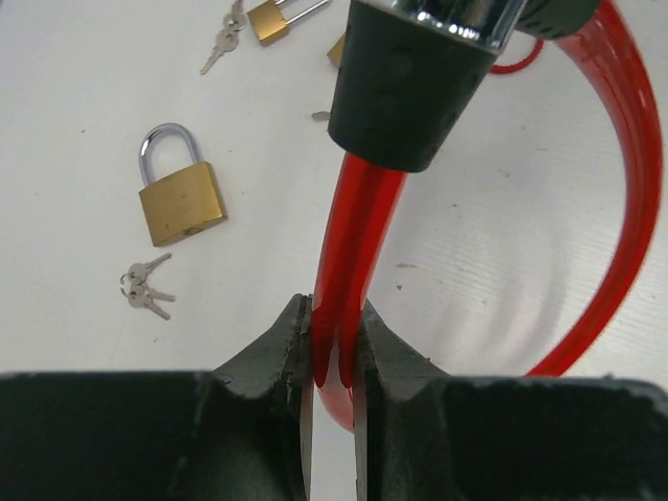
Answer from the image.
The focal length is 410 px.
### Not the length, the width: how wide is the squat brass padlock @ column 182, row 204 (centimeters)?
6.6 cm.

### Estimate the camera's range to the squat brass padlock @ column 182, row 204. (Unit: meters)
0.330 m.

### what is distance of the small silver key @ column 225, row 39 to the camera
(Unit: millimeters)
352 mm.

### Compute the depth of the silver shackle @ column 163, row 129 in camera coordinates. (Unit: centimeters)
35.3 cm.

